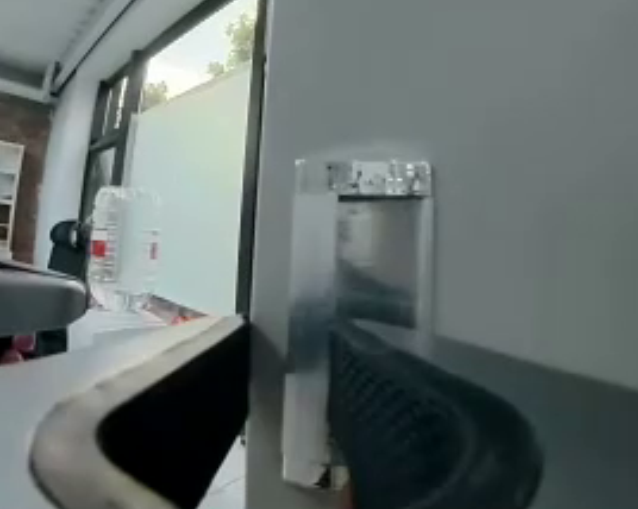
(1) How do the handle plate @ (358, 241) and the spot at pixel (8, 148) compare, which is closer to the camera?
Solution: the handle plate @ (358, 241)
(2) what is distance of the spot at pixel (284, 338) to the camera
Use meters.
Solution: roughly 0.116 m
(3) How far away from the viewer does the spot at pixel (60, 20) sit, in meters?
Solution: roughly 2.131 m
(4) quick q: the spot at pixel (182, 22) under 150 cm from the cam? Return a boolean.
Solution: false
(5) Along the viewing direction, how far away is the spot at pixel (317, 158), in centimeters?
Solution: roughly 11.0 cm
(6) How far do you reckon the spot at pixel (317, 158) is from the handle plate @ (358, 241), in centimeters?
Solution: roughly 2.9 cm
